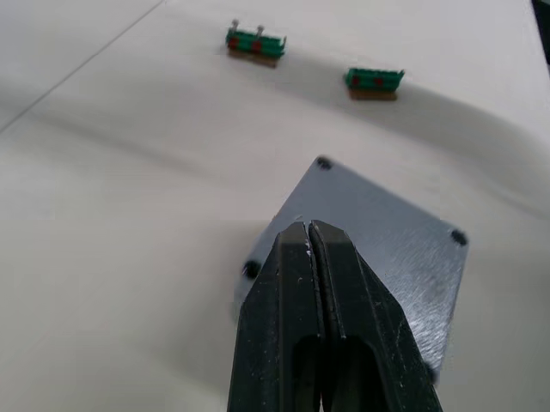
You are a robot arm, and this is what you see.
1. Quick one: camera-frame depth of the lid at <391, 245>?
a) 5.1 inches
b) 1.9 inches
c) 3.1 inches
a
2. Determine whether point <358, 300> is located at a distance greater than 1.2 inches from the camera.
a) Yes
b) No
a
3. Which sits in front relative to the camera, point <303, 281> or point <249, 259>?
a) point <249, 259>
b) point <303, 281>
b
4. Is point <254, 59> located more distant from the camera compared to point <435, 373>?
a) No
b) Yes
b
